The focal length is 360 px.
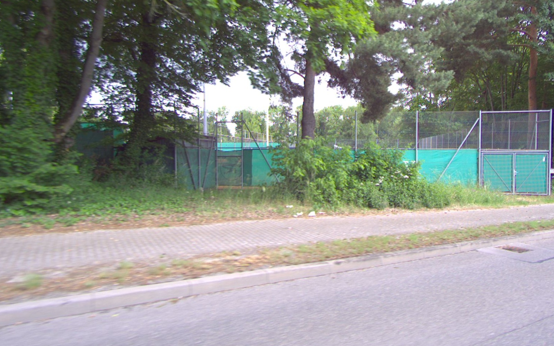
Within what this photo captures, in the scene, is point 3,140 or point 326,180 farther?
point 326,180

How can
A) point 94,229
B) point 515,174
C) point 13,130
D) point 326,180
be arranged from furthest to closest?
point 515,174 → point 326,180 → point 13,130 → point 94,229

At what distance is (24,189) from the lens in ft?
24.8

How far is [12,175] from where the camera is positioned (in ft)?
25.3

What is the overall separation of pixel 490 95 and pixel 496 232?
2785cm

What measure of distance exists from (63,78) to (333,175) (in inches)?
329

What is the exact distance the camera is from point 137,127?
1383 cm

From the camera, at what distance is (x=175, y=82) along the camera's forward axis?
42.2ft

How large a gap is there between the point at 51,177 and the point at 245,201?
4.70 metres

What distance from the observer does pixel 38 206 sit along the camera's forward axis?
297 inches

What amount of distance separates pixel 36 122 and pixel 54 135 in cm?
66

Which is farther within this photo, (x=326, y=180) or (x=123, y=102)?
(x=123, y=102)

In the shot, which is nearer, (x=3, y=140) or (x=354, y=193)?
(x=3, y=140)

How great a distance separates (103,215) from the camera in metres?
7.84

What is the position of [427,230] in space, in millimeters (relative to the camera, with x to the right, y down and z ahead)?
(3111, 1151, 7377)

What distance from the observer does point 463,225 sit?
8246 millimetres

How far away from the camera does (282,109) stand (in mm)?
12864

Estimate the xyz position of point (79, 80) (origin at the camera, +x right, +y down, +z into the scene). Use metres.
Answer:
(-5.86, -2.64, 11.09)

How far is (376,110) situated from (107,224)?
934 cm

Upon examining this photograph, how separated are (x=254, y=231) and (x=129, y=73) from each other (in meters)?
7.49

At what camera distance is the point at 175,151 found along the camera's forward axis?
625 inches

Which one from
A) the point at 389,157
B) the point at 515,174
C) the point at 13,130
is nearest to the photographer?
the point at 13,130

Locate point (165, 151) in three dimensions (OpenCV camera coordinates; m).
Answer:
(-4.73, -0.86, 15.70)
